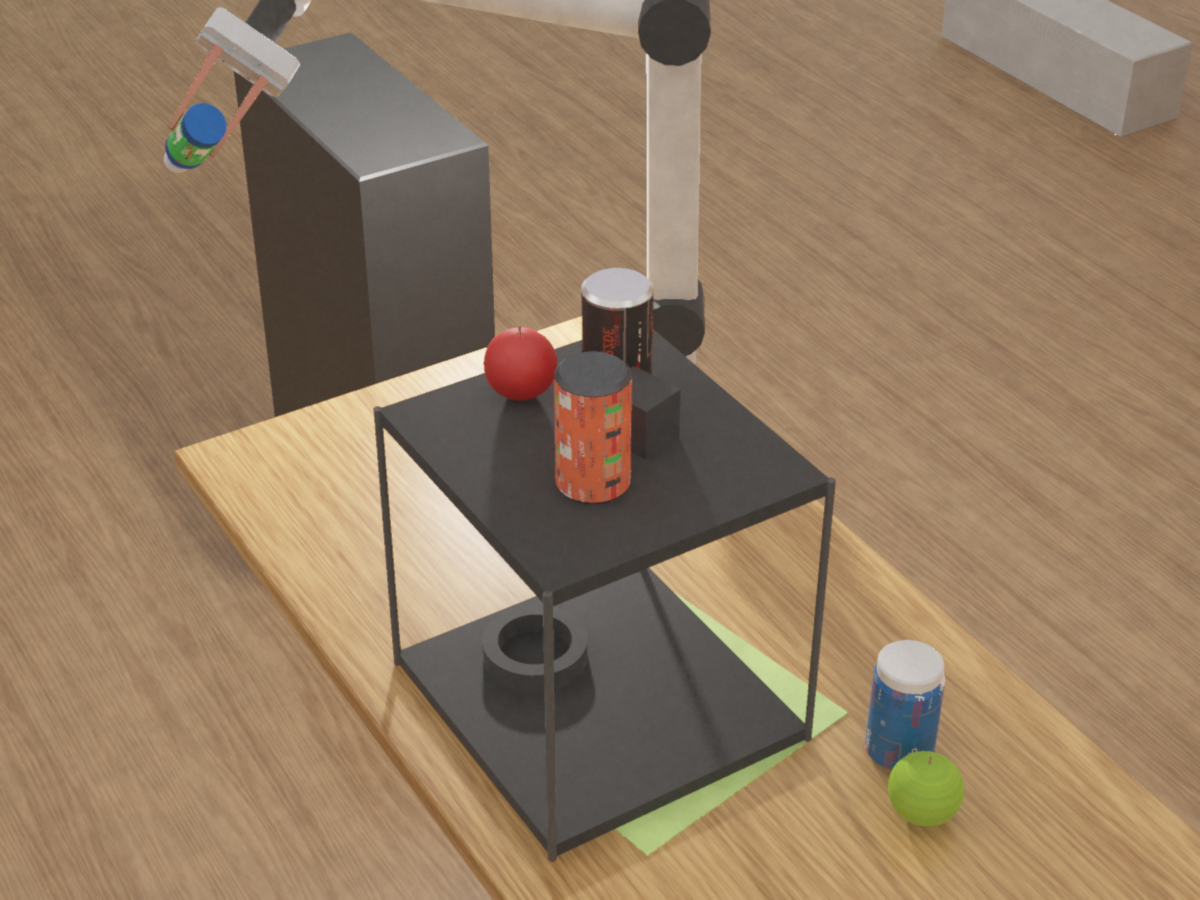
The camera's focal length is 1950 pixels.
the can at (592, 427) estimated length - 0.4 feet
the jar at (904, 702) breadth - 0.2 feet
the bottle at (194, 137) or the can at (592, 427) in front - the can
the can at (592, 427)–the bottle at (194, 137) distance - 2.3 feet
the jar at (904, 702) max extent - 0.4 feet
the jar at (904, 702) camera distance - 6.0 feet
the can at (592, 427) width across - 0.2 feet
